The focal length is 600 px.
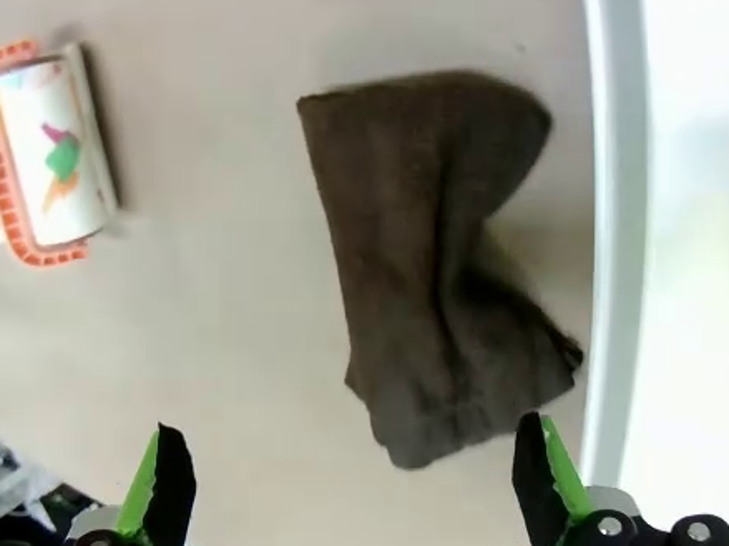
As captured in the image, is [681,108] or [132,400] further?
[132,400]

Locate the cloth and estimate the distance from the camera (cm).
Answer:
(437,246), 23.7 cm

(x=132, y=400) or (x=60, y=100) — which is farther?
(x=132, y=400)

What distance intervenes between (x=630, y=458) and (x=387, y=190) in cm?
16.1

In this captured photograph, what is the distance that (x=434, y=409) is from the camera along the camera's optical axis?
0.269 meters

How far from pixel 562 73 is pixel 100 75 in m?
0.261

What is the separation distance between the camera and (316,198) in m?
0.282

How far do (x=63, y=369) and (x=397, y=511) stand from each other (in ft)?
1.081

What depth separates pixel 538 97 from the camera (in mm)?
214

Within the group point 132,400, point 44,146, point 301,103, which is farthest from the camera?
point 132,400

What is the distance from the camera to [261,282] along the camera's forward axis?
0.322m

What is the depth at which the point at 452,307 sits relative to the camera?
0.799ft

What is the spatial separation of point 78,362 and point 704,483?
1.510 feet

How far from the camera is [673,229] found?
8.03 inches

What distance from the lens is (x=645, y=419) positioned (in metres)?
0.237

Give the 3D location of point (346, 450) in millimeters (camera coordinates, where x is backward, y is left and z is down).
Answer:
(-343, 10, 103)

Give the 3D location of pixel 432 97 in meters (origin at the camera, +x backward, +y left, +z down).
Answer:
(-0.217, -0.026, -0.065)

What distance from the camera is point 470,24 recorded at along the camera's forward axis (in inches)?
8.44
